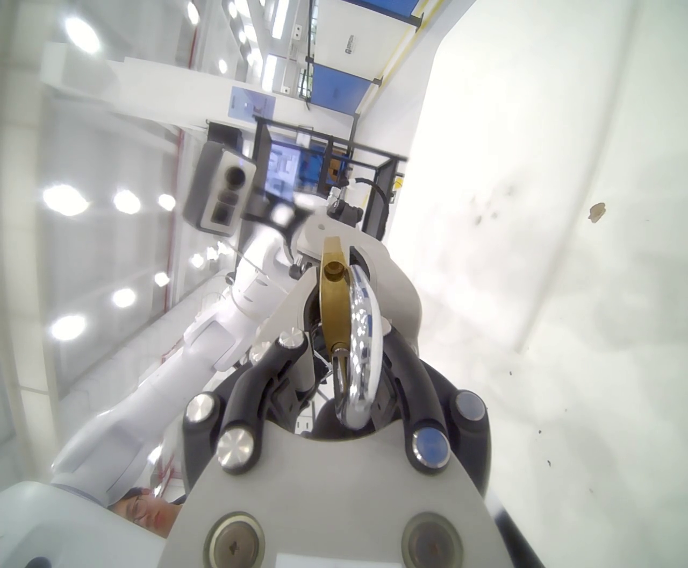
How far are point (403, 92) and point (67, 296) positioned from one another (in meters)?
5.122

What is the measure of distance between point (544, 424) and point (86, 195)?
5.164 meters

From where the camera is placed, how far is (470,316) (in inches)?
11.31

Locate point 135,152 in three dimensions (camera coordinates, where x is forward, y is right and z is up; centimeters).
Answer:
(395.8, -328.6, 196.0)

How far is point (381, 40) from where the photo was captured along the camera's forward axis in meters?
2.476

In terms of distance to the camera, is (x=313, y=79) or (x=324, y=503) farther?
(x=313, y=79)

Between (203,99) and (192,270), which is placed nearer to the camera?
(203,99)

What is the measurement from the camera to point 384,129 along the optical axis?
2.643m

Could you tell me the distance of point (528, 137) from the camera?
0.243m

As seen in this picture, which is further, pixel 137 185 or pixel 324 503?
pixel 137 185

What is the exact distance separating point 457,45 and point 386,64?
312.3 centimetres

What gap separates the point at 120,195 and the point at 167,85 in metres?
1.866

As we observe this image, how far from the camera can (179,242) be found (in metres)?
5.193

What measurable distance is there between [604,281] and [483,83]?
0.297 meters

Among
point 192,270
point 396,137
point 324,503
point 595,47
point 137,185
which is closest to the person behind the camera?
point 324,503

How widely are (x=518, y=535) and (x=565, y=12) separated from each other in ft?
1.492

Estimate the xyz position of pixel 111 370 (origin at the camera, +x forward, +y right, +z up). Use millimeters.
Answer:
(4246, -3953, -1646)

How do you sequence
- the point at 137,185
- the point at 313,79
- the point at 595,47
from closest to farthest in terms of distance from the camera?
the point at 595,47 → the point at 313,79 → the point at 137,185

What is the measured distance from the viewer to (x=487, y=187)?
11.48 inches

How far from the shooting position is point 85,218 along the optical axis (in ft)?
11.593

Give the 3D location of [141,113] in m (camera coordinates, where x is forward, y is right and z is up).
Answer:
(3.259, -2.665, 2.149)

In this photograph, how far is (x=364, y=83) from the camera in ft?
10.193

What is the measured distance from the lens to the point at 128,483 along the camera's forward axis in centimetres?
39.0
